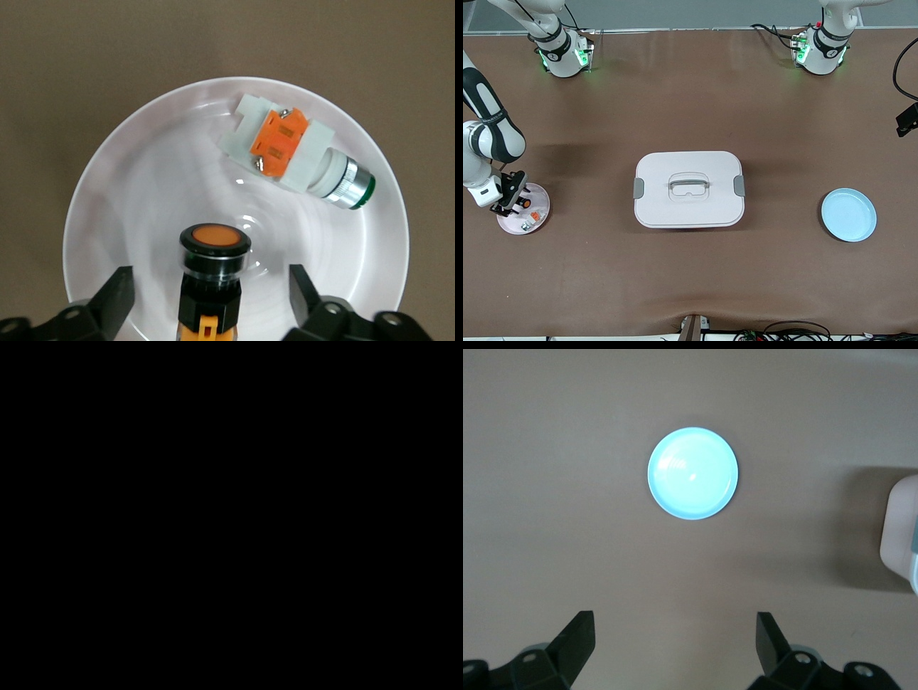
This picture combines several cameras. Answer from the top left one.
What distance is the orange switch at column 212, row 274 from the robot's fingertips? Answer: 5 centimeters
